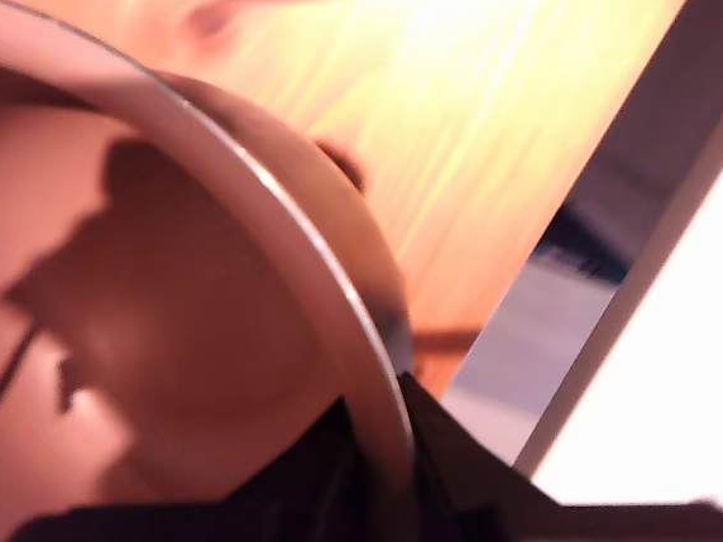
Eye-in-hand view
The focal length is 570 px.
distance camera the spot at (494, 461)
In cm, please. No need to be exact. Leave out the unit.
9
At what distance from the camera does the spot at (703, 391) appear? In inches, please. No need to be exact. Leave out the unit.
11
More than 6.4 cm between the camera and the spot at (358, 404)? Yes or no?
yes
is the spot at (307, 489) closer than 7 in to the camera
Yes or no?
yes
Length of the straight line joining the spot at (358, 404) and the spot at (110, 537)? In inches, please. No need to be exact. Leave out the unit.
2
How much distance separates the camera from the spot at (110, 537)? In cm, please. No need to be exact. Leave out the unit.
6
